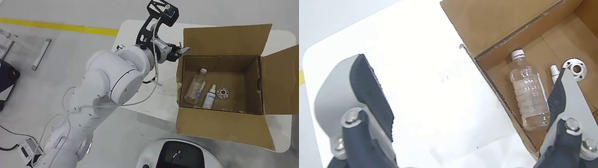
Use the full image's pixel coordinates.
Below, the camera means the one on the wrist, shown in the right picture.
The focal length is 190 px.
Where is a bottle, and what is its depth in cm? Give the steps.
Location: (530, 96)
Endpoints: (515, 94), (542, 87)
Size in the image = sqrt((542 - 515)^2 + (94 - 87)^2) = 28 px
Actual size: about 6.2 cm
Depth = focal length * actual size / size in the image = 190 * 6.2 / 28 = 42.1 cm
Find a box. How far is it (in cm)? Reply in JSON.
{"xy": [519, 8], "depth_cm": 31.0}
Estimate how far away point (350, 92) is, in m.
0.086
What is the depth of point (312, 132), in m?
1.162
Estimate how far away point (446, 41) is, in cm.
52.3
